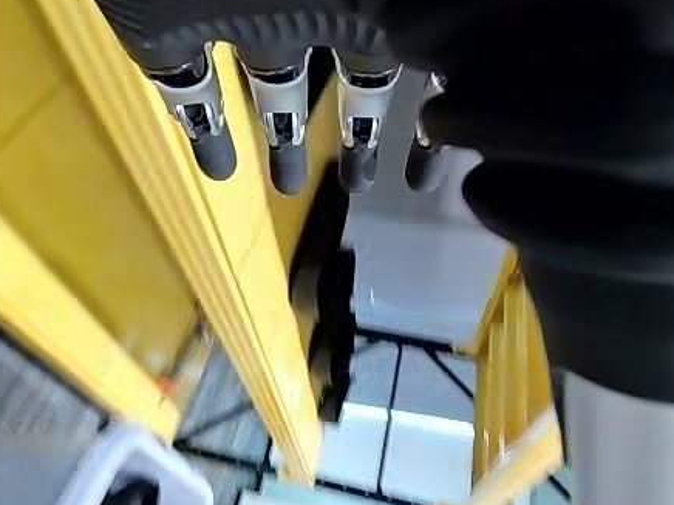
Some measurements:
Okay, point (x=339, y=53) versus point (x=95, y=308): which one's closer to the camera? Reply in plain English.
Between point (x=339, y=53) and point (x=95, y=308), the one more in the foreground is point (x=339, y=53).

What's the range from the camera to point (x=500, y=227)? Reply in plain English.
Point (x=500, y=227) sits 2.6 inches from the camera.

What distance separates point (x=578, y=281) from the camera? Reply in plain English.
The picture puts point (x=578, y=281) at a depth of 2.4 inches.

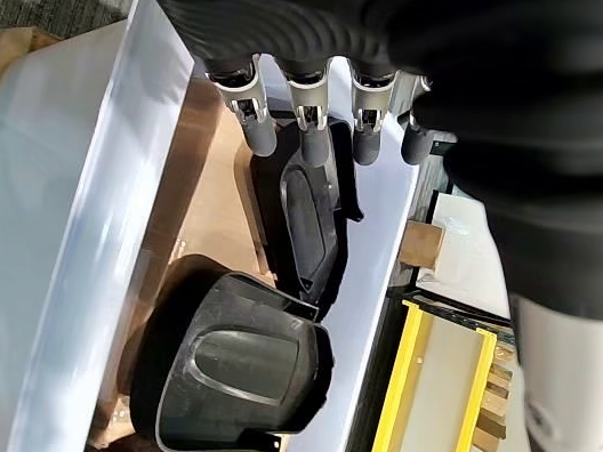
Okay, point (x=593, y=366) versus point (x=74, y=349): which one's closer to the camera? Reply in plain English.
Between point (x=593, y=366) and point (x=74, y=349), the one more in the foreground is point (x=593, y=366).

What's the range from the camera to point (x=43, y=163)? Reply in plain English.
Point (x=43, y=163) sits 10.5 inches from the camera.

What distance separates point (x=266, y=193) from the camera? Reply in plain English.
The picture puts point (x=266, y=193) at a depth of 12.1 inches.

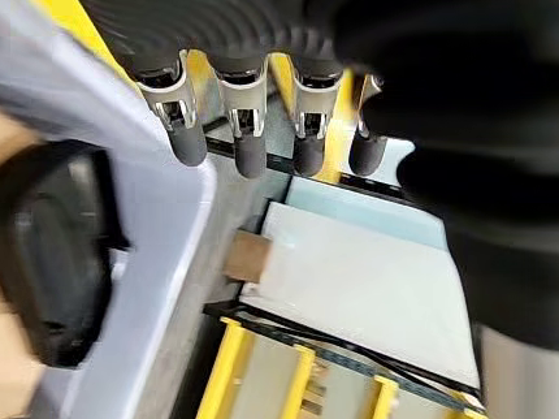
Okay, point (x=300, y=138) versus point (x=64, y=169): which one's closer to the camera? Reply in plain English.
Between point (x=300, y=138) and point (x=64, y=169), the one more in the foreground is point (x=300, y=138).

What's the range from the camera to point (x=12, y=48)? Reply in plain English.
Point (x=12, y=48) sits 9.7 inches from the camera.

What distance separates point (x=102, y=340) from the camera? Reply in plain English.
The picture puts point (x=102, y=340) at a depth of 17.9 inches.

